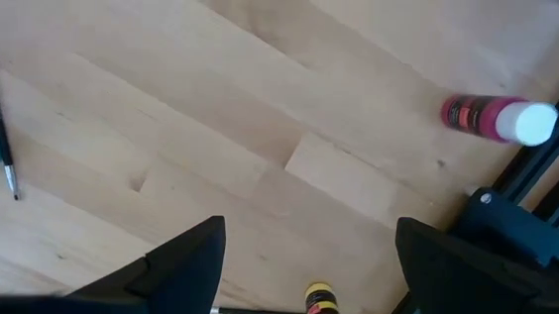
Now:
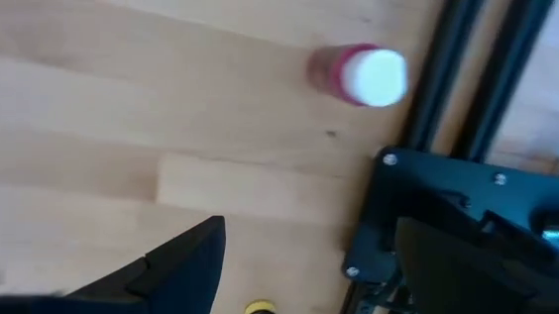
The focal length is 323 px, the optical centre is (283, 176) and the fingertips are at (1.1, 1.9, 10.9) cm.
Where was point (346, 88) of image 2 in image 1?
[500, 126]
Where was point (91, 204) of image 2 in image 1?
[236, 152]
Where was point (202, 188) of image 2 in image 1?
[324, 170]
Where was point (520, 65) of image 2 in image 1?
out of view
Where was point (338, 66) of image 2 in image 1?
[495, 109]
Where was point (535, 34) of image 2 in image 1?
out of view
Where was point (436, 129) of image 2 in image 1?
[530, 188]
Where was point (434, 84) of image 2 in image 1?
[541, 152]
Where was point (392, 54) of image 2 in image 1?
[550, 109]
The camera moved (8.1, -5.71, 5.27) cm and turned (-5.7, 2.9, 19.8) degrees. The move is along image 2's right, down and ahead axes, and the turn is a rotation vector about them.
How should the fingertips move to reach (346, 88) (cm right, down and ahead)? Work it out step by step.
In image 1: (500, 126)
Lens distortion: small
Without the rotation = (500, 126) rotated by (5.7, -2.9, -19.8) degrees = (449, 27)
Parallax in x = 449 - 346 = 103 px
Pixels from centre = 449 - 283 = 166 px
Depth = (focal length * move right - pixels from centre * move ahead) / parallax = (323 * 8.1 - 166 * 5.27) / 103 = (2616.3 - 874.82) / 103 = 1741.48 / 103 = 16.9 cm
Right of the camera = (x - centre x) * depth / focal length = (346 - 283) * 16.9 / 323 = 3.3 cm
Down from the camera = (y - centre y) * depth / focal length = (88 - 176) * 16.9 / 323 = -4.6 cm
From the fingertips = (right, down, depth) - fingertips = (3.3, -4.6, 16.9) - (1.1, 1.9, 10.9) = (2.2, -6.5, 6.0) cm
Would closing now pinch that exact spot? no
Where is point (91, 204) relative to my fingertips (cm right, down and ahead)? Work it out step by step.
In image 1: (236, 152)
Lens distortion: small
Without the rotation = (236, 152) rotated by (5.7, -2.9, -19.8) degrees = (208, 140)
Parallax in x = 208 - 91 = 117 px
Pixels from centre = 208 - 283 = -75 px
Depth = (focal length * move right - pixels from centre * move ahead) / parallax = (323 * 8.1 - (-75) * 5.27) / 117 = (2616.3 - (-395.25)) / 117 = 3011.55 / 117 = 25.7 cm
Right of the camera ~ -15.4 cm
Down from the camera ~ 2.3 cm
From the fingertips = (right, down, depth) - fingertips = (-15.4, 2.3, 25.7) - (1.1, 1.9, 10.9) = (-16.5, 0.4, 14.8) cm
Would closing now pinch that exact spot? no
